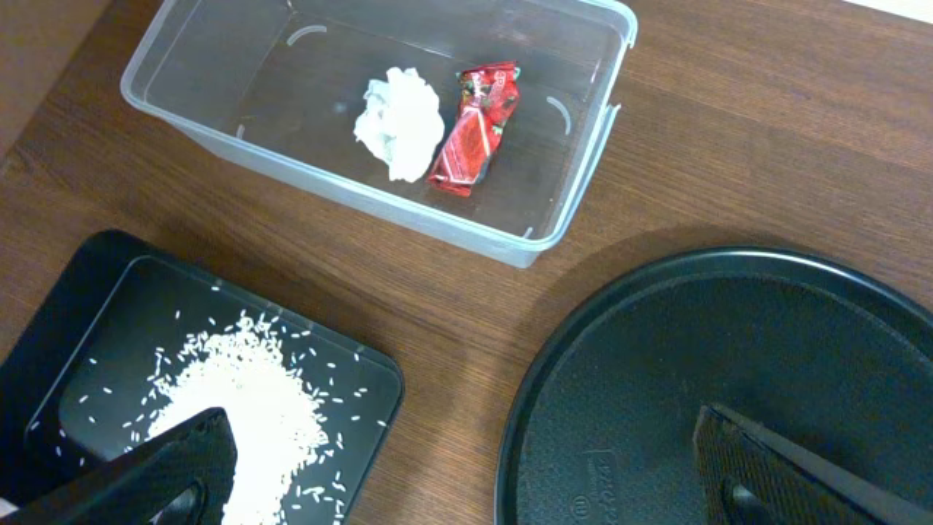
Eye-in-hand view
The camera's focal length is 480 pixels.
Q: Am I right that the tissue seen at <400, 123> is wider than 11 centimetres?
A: no
